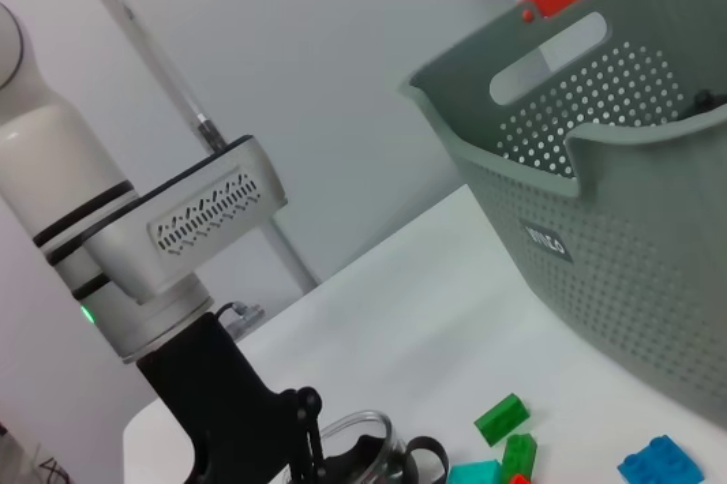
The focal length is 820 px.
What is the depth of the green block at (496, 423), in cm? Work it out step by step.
Real size ≈ 2.9 cm
Edge pixels: (483, 434), (521, 404)
Apparent size = √((521 - 483)² + (434 - 404)²) = 48 px
Depth = focal length · real size / apparent size = 820 · 2.9 / 48 = 49.5 cm
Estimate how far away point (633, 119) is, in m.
0.677
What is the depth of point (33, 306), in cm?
79.4
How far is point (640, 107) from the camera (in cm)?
67.8
